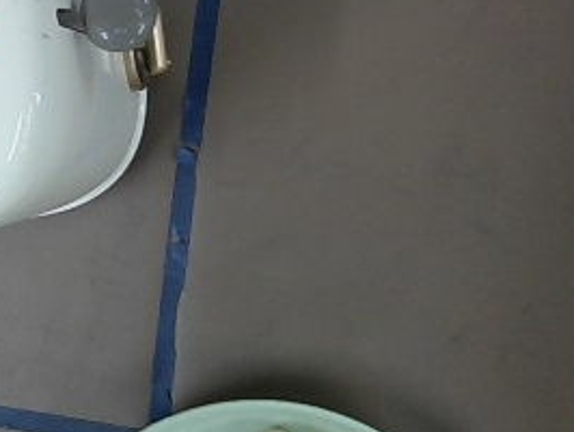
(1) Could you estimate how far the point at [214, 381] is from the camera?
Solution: Around 44.9 centimeters.
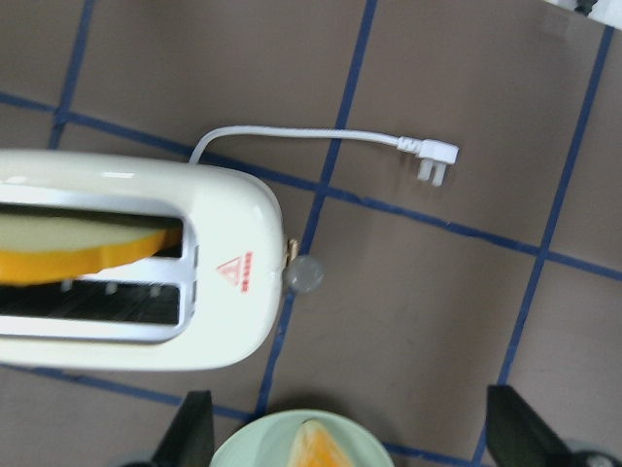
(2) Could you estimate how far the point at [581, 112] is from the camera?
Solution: Around 44.9 centimeters.
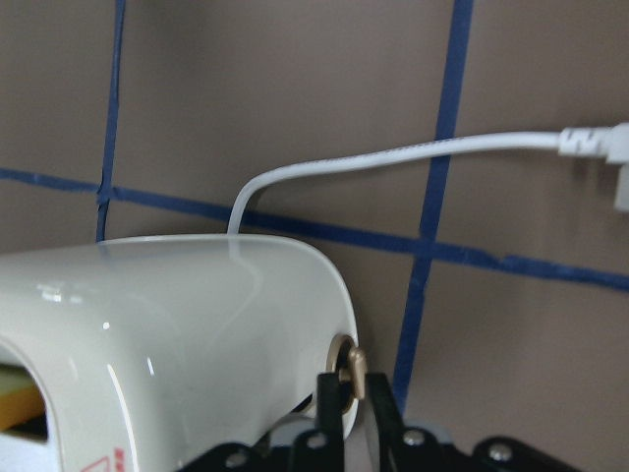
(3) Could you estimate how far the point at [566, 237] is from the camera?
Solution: Around 22.5 centimeters.
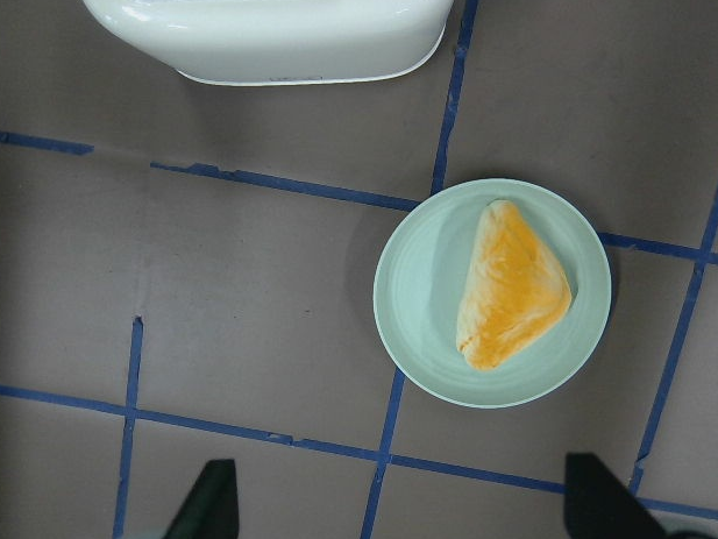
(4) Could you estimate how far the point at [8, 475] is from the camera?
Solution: Around 53.9 centimeters.
